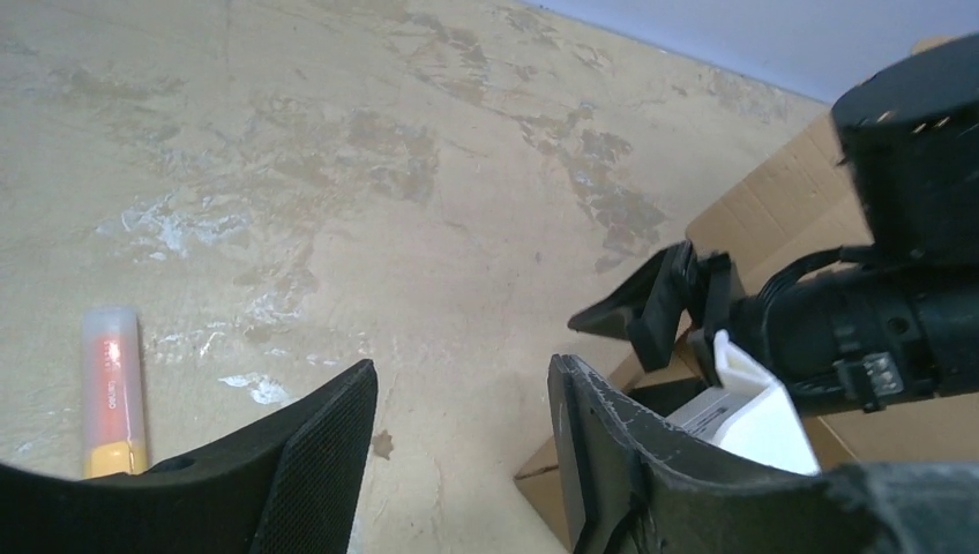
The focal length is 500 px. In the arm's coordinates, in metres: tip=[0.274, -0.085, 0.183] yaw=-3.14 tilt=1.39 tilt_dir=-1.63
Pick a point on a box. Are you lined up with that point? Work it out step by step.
Box: at (786, 214)
Spot straight below the gripper: (378, 465)
Offset right in the image ≈ 0.230 m
Offset up in the image ≈ 0.153 m
Image right, in the arm's axes = (cos(yaw), sin(yaw)) = (cos(-3.14), sin(-3.14)) = (-1.000, -0.002)
Image up, in the arm's axes = (-sin(yaw), cos(yaw)) = (0.002, -1.000)
Move = offset right * image right + offset up * image up = 0.230 * (-1.000, -0.002) + 0.153 * (0.002, -1.000) = (-0.230, -0.153) m
Target = tip + move = (0.274, -0.085) + (-0.230, -0.153) = (0.044, -0.238) m
Distance to move = sqrt((-0.230)^2 + (-0.153)^2) = 0.276 m
Lined up (within 0.02 m)? 0.276 >= 0.02, so no
